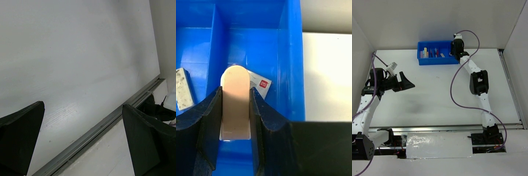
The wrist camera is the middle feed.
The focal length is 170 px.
Is the fingertip distance to the grey-speckled white eraser at (181, 89) shorter than 5 cm?
Answer: No.
Are you pointing at the tray at (294, 52) closely enough that the miss is under 3 cm?
Answer: No.
Along the direction of approach, how far does the tray at (294, 52) lie ahead of the tips, in centimetres? Roughly is fine.
Answer: 3 cm ahead.
Is the red label at (261, 85) still farther away than 9.8 cm along the line the tool tip is pointing?
Answer: No.
Before grasping the red label at (261, 85), should you move the gripper right?
Answer: Yes.
